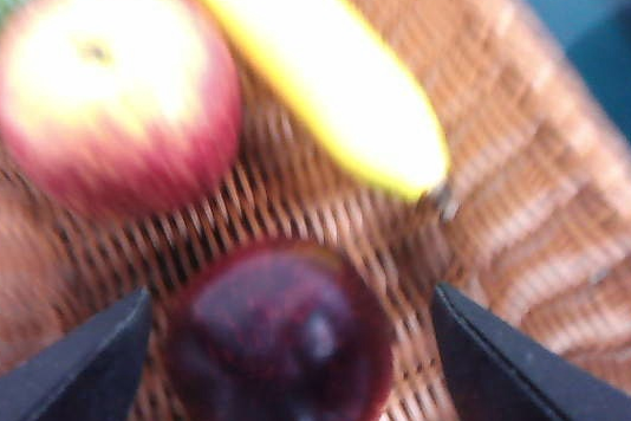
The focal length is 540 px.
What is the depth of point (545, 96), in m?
0.154
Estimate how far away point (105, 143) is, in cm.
14.1
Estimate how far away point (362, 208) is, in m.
0.198
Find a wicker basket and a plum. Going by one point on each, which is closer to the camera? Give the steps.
Wicker basket: at (520, 241), depth ≈ 16.8 cm
Plum: at (283, 348), depth ≈ 12.6 cm
Depths: 12.6 < 16.8
Closer: plum
